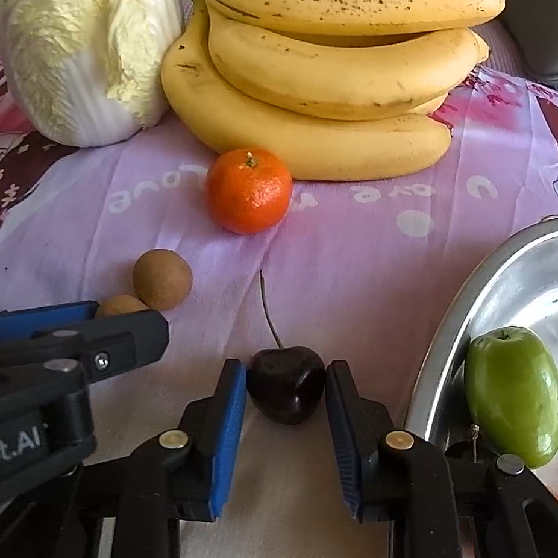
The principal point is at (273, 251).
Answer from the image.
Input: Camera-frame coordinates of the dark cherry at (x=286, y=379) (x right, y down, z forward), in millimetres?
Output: (2, 35, 118)
